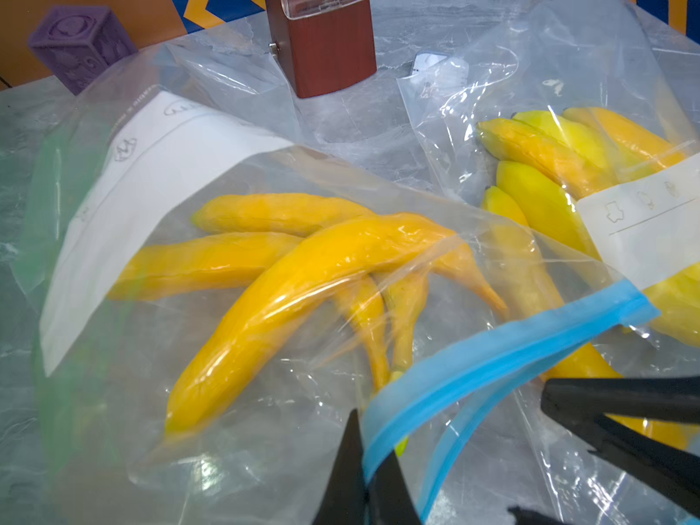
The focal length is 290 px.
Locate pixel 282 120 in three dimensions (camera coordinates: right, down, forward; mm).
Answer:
(-66, -133, 297)

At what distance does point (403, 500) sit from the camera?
61 millimetres

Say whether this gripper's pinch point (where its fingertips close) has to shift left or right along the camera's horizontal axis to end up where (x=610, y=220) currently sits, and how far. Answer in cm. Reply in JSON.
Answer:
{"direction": "right", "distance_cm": 14.9}

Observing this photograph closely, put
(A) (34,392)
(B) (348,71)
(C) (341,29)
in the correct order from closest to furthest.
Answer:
(A) (34,392) < (C) (341,29) < (B) (348,71)

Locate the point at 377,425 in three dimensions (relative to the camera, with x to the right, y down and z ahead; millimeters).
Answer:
(8, 43, 83)

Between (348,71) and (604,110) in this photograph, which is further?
(348,71)

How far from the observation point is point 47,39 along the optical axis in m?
0.280

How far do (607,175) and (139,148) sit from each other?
0.873 ft

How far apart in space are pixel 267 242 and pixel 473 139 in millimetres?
216

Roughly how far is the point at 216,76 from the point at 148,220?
274mm

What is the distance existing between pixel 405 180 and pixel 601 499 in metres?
0.240

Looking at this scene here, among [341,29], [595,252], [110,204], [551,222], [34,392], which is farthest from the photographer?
[341,29]

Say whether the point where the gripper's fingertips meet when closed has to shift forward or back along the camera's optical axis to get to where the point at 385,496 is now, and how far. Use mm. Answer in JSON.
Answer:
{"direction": "back", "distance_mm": 34}

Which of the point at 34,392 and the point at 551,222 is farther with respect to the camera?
the point at 34,392

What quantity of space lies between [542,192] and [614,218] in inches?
1.79

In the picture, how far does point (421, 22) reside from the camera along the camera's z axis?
0.353 m

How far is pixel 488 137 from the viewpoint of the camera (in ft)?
0.807

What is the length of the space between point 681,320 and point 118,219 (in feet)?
0.966

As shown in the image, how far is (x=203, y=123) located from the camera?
13.6 centimetres

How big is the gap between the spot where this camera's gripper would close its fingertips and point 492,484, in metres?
0.132

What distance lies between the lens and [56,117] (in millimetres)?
316

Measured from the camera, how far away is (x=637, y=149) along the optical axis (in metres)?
0.188

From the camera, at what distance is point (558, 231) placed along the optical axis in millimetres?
185

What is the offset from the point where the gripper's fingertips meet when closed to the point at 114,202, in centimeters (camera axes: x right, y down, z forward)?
(-11.0, -7.4, 4.2)

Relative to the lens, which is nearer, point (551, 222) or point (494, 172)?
point (551, 222)

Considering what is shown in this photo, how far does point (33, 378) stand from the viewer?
21.1 centimetres

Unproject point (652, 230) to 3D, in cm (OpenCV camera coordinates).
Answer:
(17.4, -1.7, 15.7)
